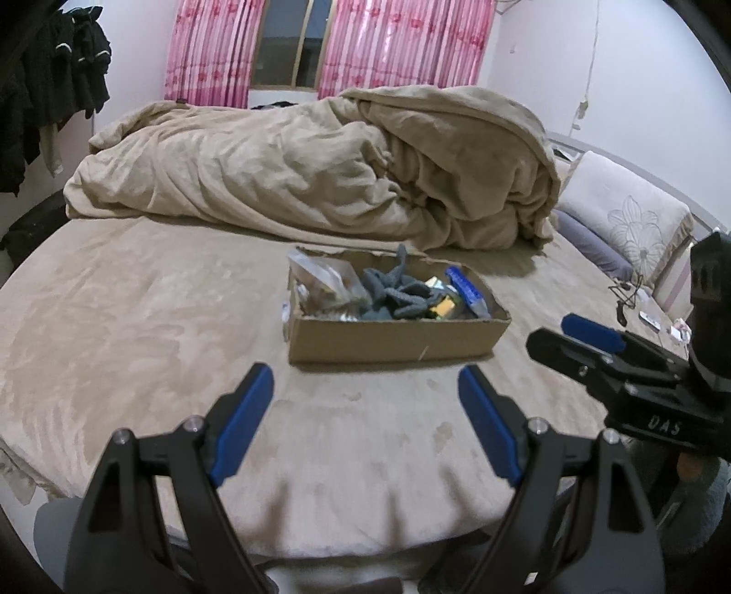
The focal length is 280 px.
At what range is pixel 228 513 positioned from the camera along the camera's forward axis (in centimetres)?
14.9

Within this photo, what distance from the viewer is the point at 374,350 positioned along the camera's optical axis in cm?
28.0

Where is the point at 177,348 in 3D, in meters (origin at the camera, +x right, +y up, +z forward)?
(-0.199, -0.056, 0.248)

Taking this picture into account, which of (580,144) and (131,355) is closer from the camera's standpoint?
(131,355)

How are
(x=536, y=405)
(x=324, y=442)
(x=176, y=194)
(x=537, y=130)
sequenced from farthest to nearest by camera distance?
1. (x=176, y=194)
2. (x=537, y=130)
3. (x=536, y=405)
4. (x=324, y=442)

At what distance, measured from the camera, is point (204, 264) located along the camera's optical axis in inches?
14.72

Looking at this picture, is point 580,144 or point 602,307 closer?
point 602,307

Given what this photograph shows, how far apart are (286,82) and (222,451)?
121.11 inches

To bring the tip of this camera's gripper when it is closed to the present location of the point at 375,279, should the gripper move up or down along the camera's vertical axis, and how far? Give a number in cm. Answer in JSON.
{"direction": "up", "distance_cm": 5.3}

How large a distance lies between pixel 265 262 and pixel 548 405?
0.45 m

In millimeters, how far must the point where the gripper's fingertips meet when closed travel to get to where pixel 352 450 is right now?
135

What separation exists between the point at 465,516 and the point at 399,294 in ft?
0.79

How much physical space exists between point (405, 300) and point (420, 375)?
8.6 cm

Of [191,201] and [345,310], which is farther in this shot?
[191,201]

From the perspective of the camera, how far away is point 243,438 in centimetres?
8.2

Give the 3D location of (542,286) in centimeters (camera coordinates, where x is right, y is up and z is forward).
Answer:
(42.0, 2.2, 56.4)

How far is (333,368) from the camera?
282 millimetres

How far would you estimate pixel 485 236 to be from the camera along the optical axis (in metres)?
0.60

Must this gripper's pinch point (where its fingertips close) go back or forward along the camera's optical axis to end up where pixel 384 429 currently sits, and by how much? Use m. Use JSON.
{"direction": "forward", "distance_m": 0.111}

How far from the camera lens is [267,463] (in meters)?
0.19

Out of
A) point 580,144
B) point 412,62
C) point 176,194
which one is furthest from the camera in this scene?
point 412,62

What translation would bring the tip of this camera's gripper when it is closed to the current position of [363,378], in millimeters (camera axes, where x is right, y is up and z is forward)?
(1, -50, 150)

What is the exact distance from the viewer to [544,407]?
0.28m

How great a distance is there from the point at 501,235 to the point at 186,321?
669 millimetres

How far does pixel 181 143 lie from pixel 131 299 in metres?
0.35

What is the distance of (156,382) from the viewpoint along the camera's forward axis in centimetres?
21.2

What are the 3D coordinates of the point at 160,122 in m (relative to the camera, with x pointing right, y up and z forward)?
(-0.575, 0.491, 0.523)
